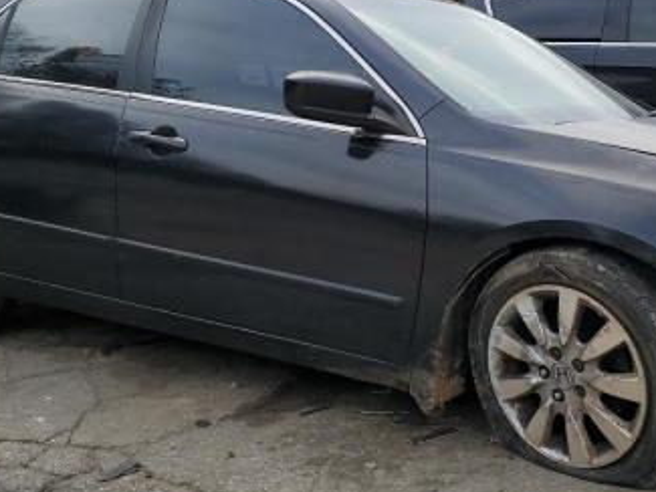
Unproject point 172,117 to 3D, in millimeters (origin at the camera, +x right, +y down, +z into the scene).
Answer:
(-533, -444, 3509)

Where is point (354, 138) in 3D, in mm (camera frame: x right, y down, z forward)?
(83, -337, 3108)

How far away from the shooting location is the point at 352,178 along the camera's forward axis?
3.08 meters

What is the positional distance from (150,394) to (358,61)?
4.71ft

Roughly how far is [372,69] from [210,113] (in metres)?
0.61

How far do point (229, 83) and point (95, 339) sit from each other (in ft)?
4.73

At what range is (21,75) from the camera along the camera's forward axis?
4.04m

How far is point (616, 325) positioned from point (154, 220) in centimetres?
166

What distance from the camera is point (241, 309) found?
11.1 ft

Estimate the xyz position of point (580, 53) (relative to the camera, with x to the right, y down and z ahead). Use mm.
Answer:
(1765, -1352, 6821)

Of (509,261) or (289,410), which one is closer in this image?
(509,261)

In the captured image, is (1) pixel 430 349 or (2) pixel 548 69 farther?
(2) pixel 548 69

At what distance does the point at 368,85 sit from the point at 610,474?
1.34 meters

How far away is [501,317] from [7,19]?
8.25ft

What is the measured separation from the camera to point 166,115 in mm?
3527

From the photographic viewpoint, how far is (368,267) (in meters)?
3.06

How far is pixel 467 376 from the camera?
10.3 feet

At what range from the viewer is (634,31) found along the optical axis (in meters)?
6.67

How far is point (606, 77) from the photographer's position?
6.73 meters

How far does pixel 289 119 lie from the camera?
3259 mm

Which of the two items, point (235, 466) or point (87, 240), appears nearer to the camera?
point (235, 466)
